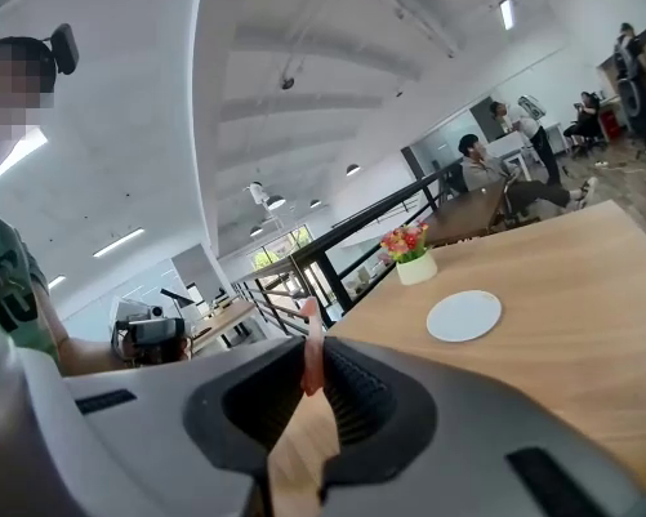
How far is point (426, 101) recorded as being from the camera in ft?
14.247

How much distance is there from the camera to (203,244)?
15.210 ft

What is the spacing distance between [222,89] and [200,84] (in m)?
0.166

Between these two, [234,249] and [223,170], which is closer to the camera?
[223,170]

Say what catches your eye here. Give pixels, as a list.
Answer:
- small pink shrimp (311, 357)

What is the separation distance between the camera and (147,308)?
265 millimetres

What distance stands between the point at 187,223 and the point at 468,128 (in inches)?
360.39

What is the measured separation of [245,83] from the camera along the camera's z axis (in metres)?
2.275

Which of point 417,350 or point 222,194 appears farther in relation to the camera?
point 222,194

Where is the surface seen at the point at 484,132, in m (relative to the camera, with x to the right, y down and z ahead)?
(5.331, -4.015, 4.541)

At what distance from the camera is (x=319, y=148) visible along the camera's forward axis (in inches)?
232.70

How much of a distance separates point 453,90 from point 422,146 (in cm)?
249.6

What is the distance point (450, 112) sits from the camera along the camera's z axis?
415.3cm

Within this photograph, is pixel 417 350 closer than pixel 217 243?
Yes

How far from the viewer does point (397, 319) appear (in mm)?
489

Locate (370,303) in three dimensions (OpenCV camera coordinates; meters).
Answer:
(0.163, 0.155, 0.652)

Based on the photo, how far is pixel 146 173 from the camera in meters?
2.726

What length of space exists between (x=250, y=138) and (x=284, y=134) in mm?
935
